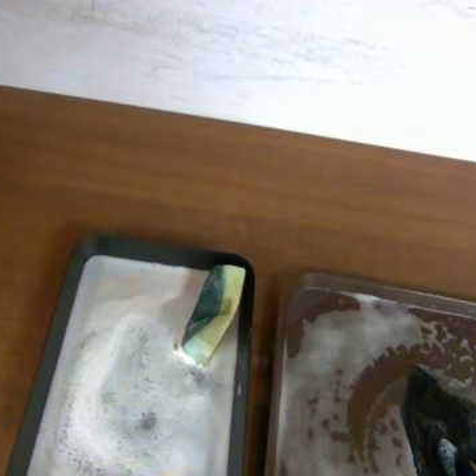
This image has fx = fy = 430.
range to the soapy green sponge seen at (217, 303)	41.0 cm
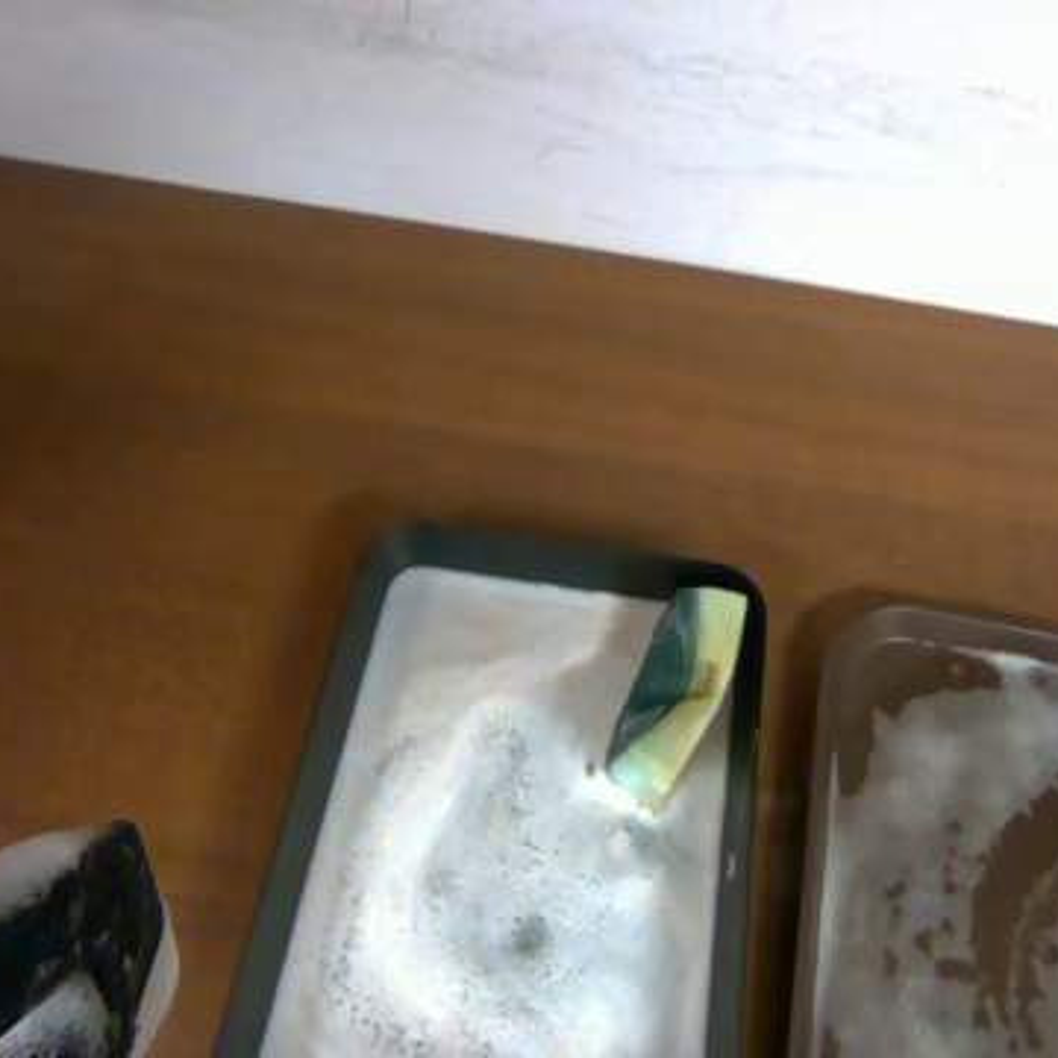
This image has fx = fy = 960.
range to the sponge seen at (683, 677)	40.9 cm
